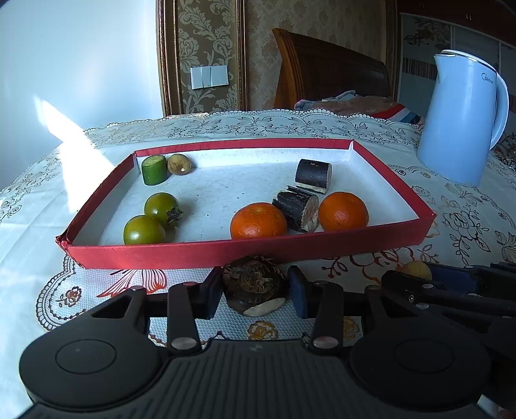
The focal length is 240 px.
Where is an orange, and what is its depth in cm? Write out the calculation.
Position in the image: (260, 219)
Opposite edges: (231, 221), (285, 218)
Size in the image = sqrt((285 - 231)^2 + (221 - 218)^2) = 54 px
Physical size: about 4.0 cm
Distance from the camera = focal length * physical size / size in the image = 240 * 4.0 / 54 = 17.8 cm
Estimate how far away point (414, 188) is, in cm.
27.6
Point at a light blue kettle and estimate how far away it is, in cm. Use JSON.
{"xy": [457, 156], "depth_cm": 29.1}
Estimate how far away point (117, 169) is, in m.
0.256
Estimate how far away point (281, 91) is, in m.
1.141
